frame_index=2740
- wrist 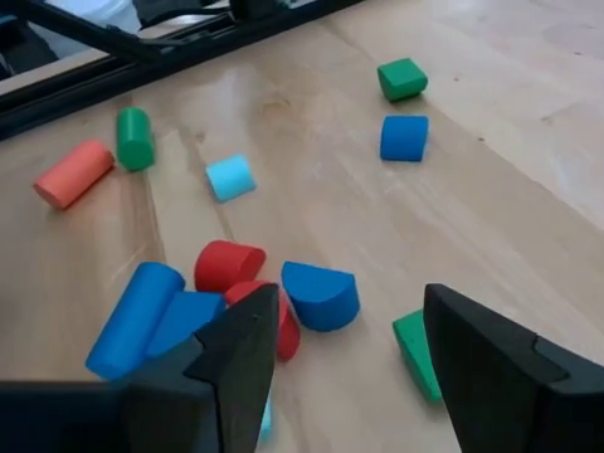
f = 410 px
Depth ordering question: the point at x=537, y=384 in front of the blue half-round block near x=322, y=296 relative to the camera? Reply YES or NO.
YES
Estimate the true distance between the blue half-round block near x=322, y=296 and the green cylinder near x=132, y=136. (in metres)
0.236
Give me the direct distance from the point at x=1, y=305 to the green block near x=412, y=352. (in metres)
0.275
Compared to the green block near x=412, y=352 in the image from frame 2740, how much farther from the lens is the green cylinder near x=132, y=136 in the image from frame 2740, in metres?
0.166
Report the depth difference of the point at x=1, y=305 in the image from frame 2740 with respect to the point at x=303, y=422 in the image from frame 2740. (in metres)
0.095
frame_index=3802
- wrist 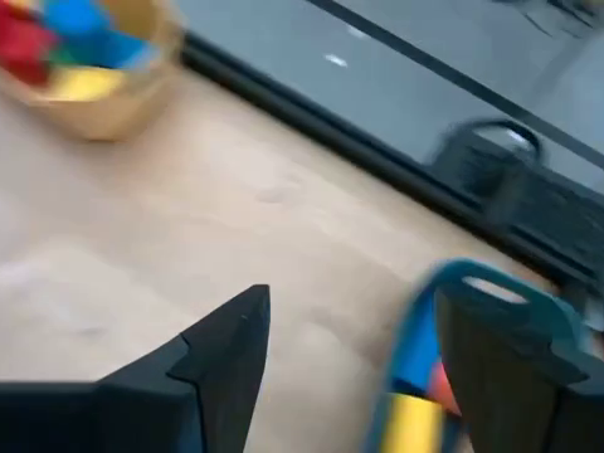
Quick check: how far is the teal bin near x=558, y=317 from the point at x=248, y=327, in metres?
0.231
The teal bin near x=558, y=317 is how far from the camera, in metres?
0.242
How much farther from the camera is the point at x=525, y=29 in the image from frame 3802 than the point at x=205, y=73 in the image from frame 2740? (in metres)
1.202
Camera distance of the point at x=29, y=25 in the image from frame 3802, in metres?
0.278
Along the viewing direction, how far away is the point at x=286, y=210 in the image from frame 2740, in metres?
0.284
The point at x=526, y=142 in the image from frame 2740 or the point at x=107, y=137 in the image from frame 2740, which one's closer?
point at x=526, y=142 in the image from frame 2740
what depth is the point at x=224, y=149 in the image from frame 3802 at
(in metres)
0.307
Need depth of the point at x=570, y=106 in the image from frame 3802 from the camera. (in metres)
1.542
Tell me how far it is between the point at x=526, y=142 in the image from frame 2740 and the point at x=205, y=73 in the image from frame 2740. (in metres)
0.340
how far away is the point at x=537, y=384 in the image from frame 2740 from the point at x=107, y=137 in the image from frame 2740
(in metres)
0.433
